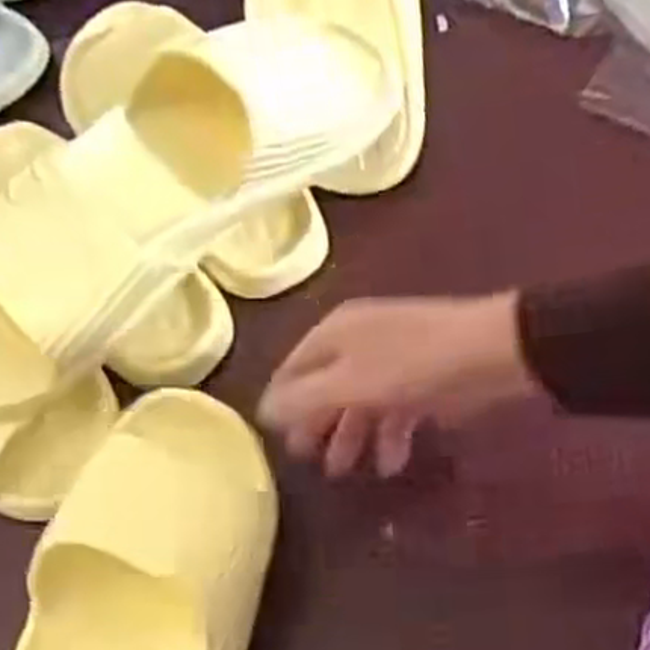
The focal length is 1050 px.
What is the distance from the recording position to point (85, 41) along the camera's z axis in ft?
2.442

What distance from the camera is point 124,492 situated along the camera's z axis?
504 millimetres

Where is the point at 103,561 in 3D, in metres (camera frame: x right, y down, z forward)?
(-0.102, 0.109, 0.477)

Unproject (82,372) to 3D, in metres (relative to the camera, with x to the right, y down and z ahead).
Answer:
(-0.135, 0.028, 0.600)

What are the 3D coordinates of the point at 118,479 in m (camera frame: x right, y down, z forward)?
(-0.099, 0.076, 0.508)

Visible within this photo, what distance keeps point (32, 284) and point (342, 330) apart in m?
0.174

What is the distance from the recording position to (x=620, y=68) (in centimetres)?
71.8

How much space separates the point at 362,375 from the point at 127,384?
196mm

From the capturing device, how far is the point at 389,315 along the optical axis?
0.512m

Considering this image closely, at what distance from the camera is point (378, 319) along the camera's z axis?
51.3cm

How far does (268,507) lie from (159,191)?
0.195 meters

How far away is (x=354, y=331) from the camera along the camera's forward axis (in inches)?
20.21

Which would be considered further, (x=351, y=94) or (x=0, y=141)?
(x=0, y=141)

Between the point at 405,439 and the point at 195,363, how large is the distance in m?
0.162

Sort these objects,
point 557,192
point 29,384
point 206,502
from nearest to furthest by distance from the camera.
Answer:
1. point 206,502
2. point 29,384
3. point 557,192

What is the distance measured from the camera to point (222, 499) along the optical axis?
519mm

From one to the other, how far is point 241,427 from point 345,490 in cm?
7.2

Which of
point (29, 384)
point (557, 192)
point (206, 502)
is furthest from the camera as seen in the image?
point (557, 192)

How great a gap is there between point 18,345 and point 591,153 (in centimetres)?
37.6

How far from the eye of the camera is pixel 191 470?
526mm

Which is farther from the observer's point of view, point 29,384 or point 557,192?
point 557,192

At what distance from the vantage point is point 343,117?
0.634 m

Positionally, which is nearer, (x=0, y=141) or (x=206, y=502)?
(x=206, y=502)
